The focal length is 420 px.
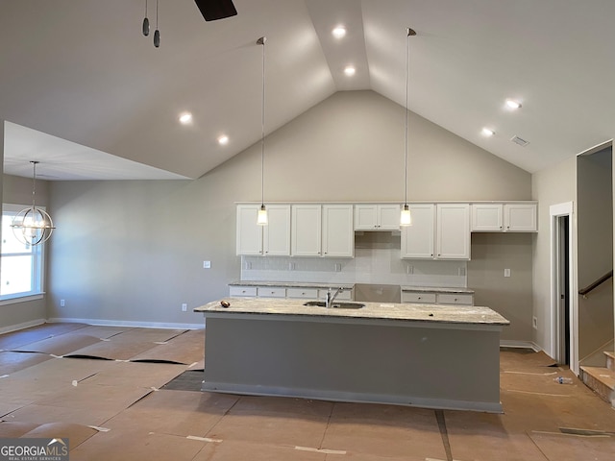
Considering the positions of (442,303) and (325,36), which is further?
(442,303)

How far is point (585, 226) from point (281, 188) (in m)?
4.23

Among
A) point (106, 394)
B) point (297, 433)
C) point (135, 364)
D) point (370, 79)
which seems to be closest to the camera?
point (297, 433)

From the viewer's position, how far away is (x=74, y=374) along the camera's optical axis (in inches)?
188

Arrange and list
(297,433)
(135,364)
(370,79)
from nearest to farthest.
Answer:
(297,433), (135,364), (370,79)

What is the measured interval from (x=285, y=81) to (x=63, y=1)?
305 cm

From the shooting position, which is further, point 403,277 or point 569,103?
point 403,277

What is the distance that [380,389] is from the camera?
394 centimetres

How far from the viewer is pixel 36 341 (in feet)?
20.2

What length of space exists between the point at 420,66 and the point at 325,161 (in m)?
2.34

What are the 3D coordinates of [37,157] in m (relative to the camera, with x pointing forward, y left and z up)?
(5.29, 3.41, 0.92)

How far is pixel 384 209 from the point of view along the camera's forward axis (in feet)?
20.4

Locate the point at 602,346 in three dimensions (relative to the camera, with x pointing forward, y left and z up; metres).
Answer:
(4.72, -3.33, -1.31)

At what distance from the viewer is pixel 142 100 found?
4.30 metres

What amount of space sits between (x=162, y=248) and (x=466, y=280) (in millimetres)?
5013

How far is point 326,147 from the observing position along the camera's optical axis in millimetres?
6773

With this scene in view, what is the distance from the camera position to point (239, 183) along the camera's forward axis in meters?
7.04

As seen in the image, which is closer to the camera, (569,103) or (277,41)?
(569,103)

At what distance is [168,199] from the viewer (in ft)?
23.8

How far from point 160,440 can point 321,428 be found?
1268 mm

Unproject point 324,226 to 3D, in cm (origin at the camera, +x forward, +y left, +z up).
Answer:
(638, -26, 7)

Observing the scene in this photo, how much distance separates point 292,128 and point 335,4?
286 cm

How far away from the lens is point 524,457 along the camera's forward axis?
3.02 metres
